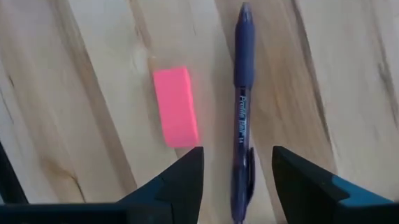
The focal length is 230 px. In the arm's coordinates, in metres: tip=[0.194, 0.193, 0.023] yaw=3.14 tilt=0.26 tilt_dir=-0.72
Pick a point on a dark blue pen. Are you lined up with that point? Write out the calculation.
Dark blue pen: pixel (241, 117)
Going straight down, the gripper lands at: (247, 139)
Offset right in the image ≈ -0.003 m
Offset up in the image ≈ 0.014 m
Image right, in the arm's axes = (cos(yaw), sin(yaw)) = (cos(3.14), sin(3.14)) = (-1.000, 0.002)
Image up, in the arm's axes = (-sin(yaw), cos(yaw)) = (-0.002, -1.000)
Move = offset right × image right + offset up × image up = -0.003 × (-1.000, 0.002) + 0.014 × (-0.002, -1.000) = (0.003, -0.014) m
New position = tip + move = (0.194, 0.193) + (0.003, -0.014) = (0.197, 0.179) m
Length of the move = √(0.003² + (-0.014)²) = 0.014 m
Lined up (within 0.02 m)? 0.014 < 0.02, so yes
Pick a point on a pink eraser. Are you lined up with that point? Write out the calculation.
Pink eraser: pixel (176, 105)
Going straight down, the gripper lands at: (247, 139)
Offset right in the image ≈ -0.043 m
Offset up in the image ≈ 0.020 m
Image right, in the arm's axes = (cos(yaw), sin(yaw)) = (cos(3.14), sin(3.14)) = (-1.000, 0.002)
Image up, in the arm's axes = (-sin(yaw), cos(yaw)) = (-0.002, -1.000)
Move = offset right × image right + offset up × image up = -0.043 × (-1.000, 0.002) + 0.020 × (-0.002, -1.000) = (0.043, -0.020) m
New position = tip + move = (0.194, 0.193) + (0.043, -0.020) = (0.237, 0.173) m
Length of the move = √(0.043² + (-0.020)²) = 0.047 m
Lined up (within 0.02 m)? 0.047 ≥ 0.02, so no
